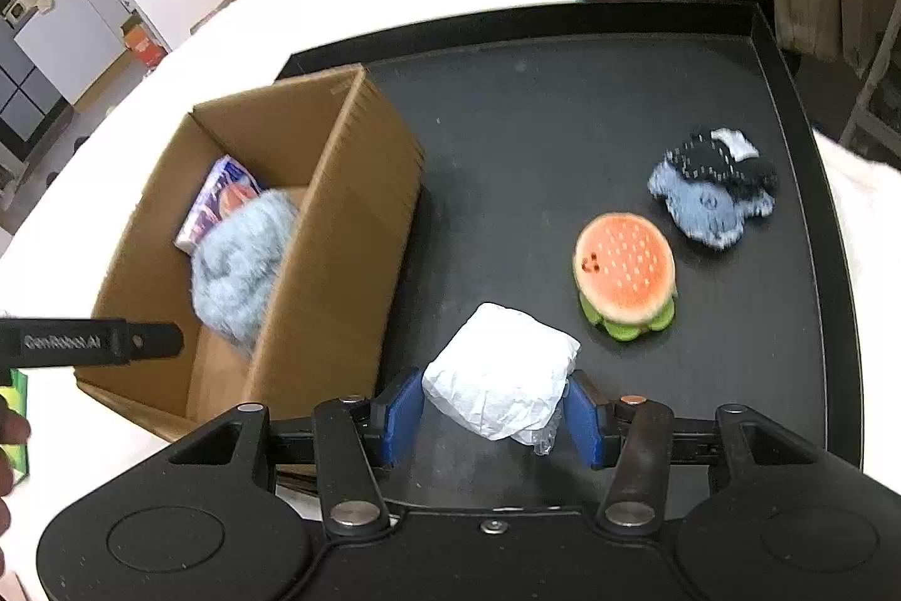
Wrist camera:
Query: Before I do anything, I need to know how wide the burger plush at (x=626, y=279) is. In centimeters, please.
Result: 4.8 centimeters
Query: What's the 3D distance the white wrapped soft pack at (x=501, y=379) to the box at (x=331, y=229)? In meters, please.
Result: 0.113 meters
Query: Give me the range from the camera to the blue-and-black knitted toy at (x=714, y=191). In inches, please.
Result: 9.0 inches
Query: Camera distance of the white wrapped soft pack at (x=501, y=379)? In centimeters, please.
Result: 12.1 centimeters
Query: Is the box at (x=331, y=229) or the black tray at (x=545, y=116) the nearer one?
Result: the box
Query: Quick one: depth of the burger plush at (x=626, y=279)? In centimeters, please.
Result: 20.8 centimeters
